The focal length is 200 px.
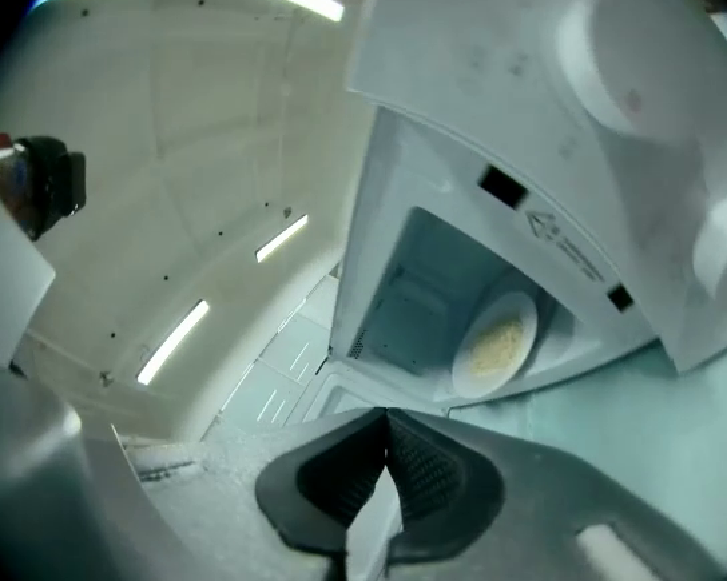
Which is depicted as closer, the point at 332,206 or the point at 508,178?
the point at 508,178

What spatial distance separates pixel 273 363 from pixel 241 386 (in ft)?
2.01

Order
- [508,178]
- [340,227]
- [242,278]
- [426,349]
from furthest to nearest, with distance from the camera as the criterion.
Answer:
[340,227] > [242,278] > [426,349] > [508,178]

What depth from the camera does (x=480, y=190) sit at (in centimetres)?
7.9

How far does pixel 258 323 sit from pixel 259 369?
0.81m

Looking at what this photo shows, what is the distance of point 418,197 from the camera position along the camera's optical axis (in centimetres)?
9.6

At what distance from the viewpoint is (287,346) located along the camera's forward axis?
10.561ft

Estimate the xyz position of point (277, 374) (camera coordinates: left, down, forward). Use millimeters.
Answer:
(1374, 1290, 2920)

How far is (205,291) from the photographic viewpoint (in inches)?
113.31

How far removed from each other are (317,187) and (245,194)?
5.325 ft

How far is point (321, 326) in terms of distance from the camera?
3546 millimetres

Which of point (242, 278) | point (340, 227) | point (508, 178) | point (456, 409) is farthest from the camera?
point (340, 227)

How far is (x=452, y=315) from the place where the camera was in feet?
1.37

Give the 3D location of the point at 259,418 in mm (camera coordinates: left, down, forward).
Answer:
(1568, 1834, 2501)

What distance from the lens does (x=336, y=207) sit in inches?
166.32

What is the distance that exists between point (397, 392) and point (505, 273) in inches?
10.95

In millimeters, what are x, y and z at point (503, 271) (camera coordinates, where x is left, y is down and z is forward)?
(-246, -37, 308)

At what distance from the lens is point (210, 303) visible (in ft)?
10.06

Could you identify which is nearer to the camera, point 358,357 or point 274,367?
point 358,357

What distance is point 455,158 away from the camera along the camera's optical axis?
75 mm

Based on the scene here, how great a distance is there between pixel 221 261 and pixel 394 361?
357.3 cm

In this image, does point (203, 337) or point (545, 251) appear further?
point (203, 337)

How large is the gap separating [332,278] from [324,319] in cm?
95.4
